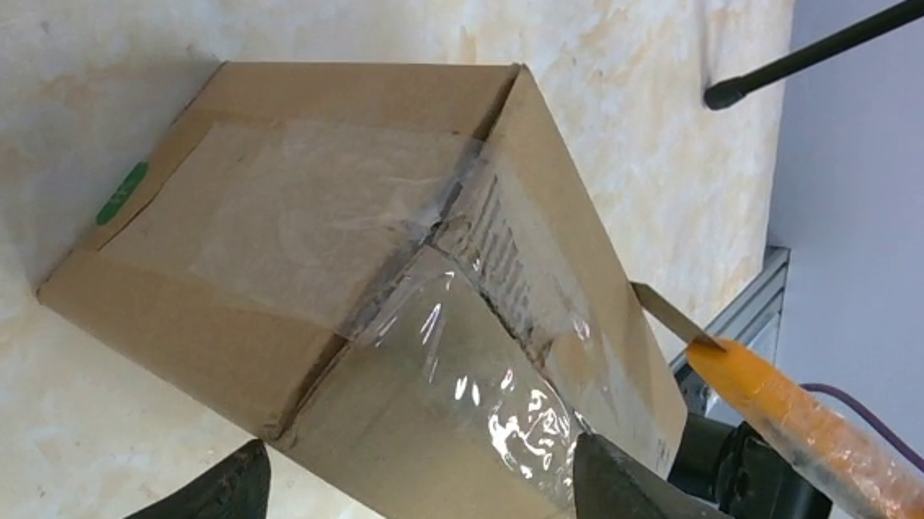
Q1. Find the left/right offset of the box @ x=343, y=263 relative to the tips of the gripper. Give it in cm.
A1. 1.7 centimeters left

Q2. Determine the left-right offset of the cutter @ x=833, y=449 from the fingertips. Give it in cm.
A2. 11.6 centimeters right

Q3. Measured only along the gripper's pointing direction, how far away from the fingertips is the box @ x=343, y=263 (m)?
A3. around 0.026 meters

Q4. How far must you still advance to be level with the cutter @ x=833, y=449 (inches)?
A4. around 1.1 inches

